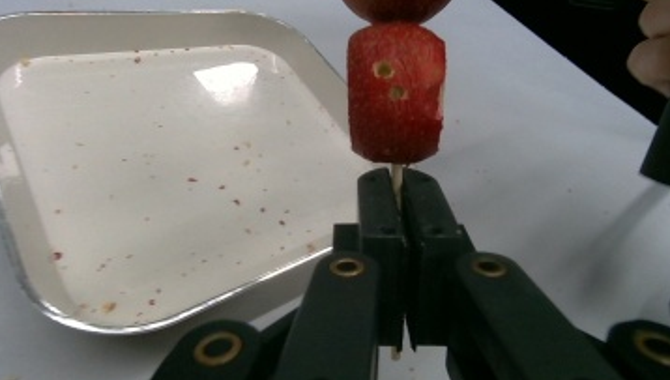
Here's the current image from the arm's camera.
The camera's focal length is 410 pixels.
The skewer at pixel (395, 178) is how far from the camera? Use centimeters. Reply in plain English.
Along the camera's viewing axis, the skewer at pixel (395, 178) is 9.7 centimeters out.
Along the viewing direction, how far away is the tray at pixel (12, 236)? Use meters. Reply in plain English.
The camera sees the tray at pixel (12, 236) at a depth of 0.114 meters.
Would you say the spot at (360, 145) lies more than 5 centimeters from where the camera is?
yes
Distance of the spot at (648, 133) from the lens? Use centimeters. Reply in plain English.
The distance between the lens and the spot at (648, 133) is 35.7 centimeters.
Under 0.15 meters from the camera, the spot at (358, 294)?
yes
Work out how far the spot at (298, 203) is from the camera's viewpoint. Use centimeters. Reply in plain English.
Measured from the camera, the spot at (298, 203) is 17.4 centimeters away.
